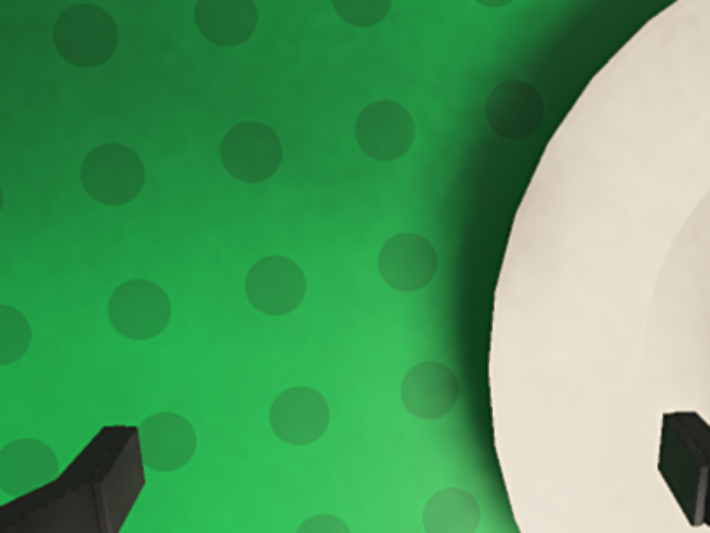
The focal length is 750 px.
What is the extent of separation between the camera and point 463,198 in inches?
9.01

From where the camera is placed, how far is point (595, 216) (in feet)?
0.706

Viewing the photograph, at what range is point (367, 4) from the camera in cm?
22.5

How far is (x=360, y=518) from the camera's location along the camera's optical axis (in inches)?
9.23

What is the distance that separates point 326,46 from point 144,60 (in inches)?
2.10

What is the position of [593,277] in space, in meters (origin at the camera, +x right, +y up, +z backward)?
(0.071, -0.003, -0.219)

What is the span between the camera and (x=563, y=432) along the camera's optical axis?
218 millimetres

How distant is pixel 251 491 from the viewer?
0.765 feet

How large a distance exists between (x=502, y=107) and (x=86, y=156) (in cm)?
12.5

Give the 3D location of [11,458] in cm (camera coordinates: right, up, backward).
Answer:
(-10.1, -5.7, -23.1)

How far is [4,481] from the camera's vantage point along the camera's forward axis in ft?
0.759

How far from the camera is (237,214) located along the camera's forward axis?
0.228 metres

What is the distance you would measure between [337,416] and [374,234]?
57 mm

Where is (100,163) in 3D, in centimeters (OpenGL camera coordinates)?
(-7.4, 3.0, -22.6)

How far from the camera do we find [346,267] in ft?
0.753

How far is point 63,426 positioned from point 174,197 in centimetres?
7.6
